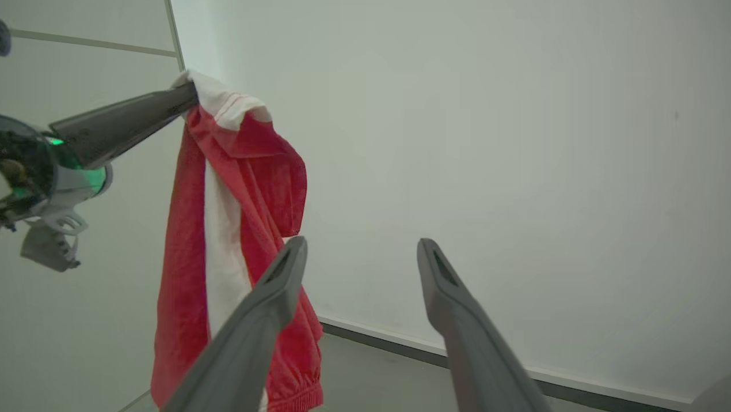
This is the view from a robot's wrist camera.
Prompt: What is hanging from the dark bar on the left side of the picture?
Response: A red and white garment

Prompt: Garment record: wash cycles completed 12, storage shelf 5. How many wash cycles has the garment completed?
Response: The garment has completed 12 wash cycles.

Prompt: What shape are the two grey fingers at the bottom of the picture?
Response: They are long and angled, narrowing towards their tips.

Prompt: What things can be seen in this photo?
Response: A red and white garment held by a dark gripper-like arm, two grey gripper fingers, pale walls and a grey floor are in view.

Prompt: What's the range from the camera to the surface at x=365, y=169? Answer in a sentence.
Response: I'd estimate 27.7 in.

